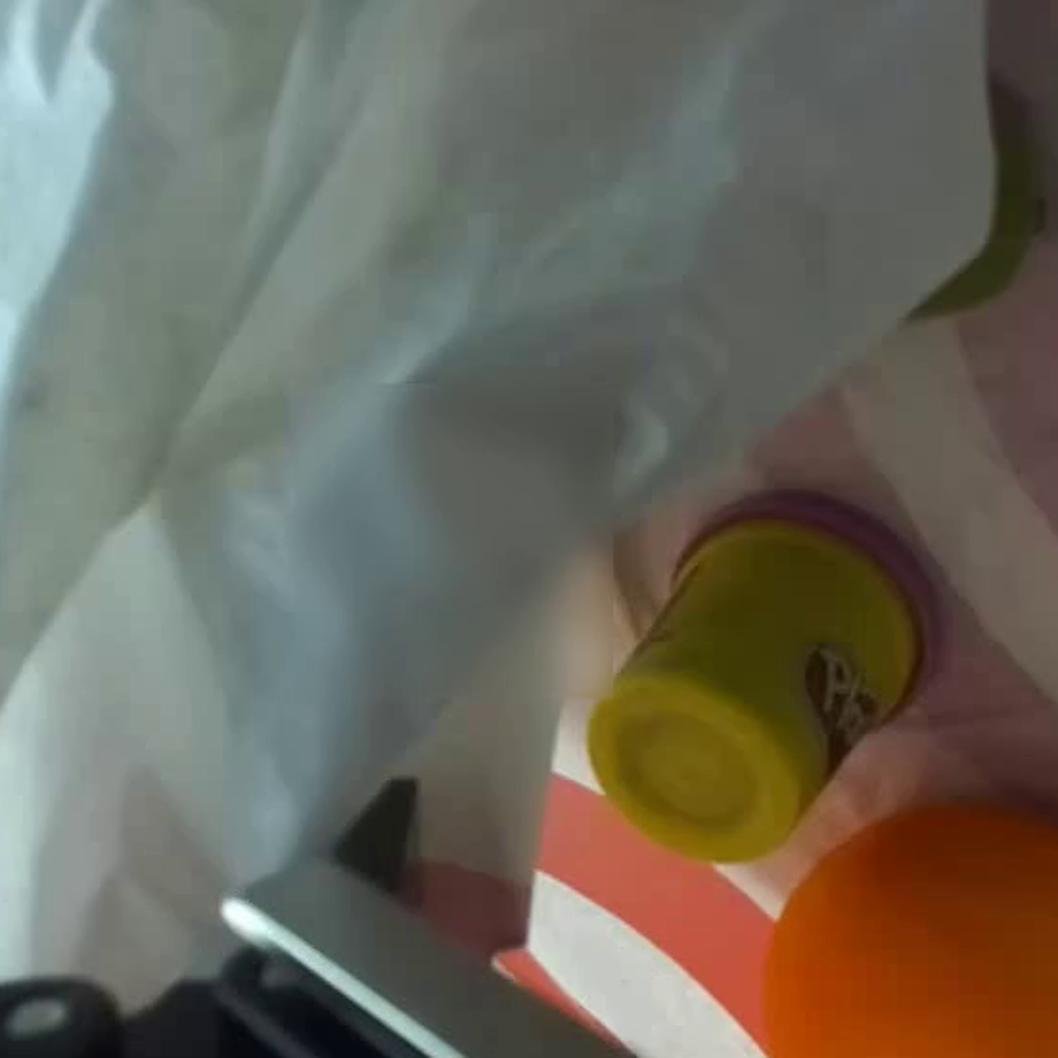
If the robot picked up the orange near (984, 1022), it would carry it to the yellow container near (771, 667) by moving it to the left in the frame.
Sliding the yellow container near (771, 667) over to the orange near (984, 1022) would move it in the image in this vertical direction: down.
